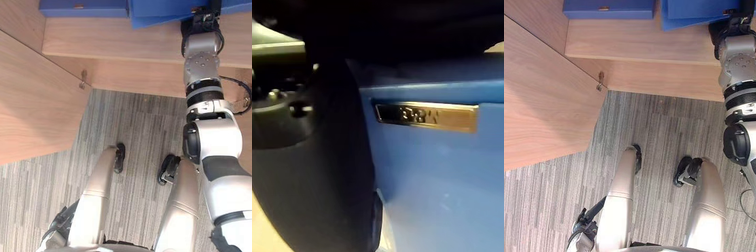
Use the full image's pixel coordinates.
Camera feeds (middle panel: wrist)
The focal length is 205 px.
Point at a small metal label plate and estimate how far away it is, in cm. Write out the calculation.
Location: (426, 117)
Endpoints: (376, 113), (477, 119)
Span in pixels = √((477 − 376)² + (119 − 113)²) = 101 px
Actual span ≈ 3.2 cm
Depth = focal length × actual span / span in pixels = 205 × 3.2 / 101 = 6.5 cm
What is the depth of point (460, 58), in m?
0.063
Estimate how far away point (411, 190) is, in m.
0.086
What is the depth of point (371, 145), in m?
0.077
